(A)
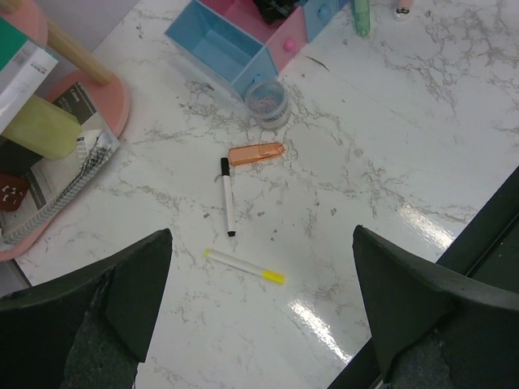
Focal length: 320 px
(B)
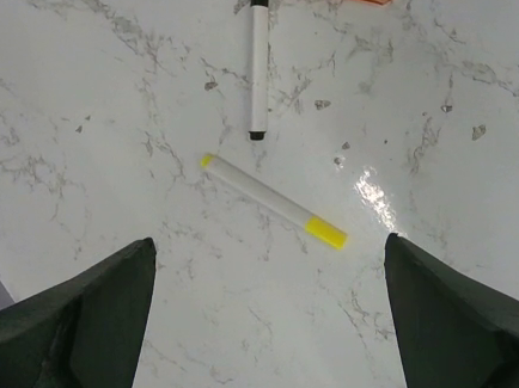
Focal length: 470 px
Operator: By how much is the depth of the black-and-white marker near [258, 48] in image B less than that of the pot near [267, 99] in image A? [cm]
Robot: 14.3
